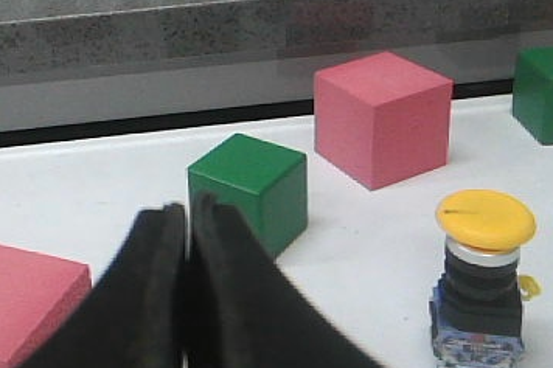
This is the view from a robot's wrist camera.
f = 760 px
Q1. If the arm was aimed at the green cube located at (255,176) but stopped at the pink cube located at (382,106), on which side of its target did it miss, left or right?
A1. Right.

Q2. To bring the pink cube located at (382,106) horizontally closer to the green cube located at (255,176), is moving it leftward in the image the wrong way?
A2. No.

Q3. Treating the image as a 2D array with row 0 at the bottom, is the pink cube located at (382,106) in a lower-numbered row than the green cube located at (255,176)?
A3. No.

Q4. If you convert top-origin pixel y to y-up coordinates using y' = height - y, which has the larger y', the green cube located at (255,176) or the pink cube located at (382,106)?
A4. The pink cube.

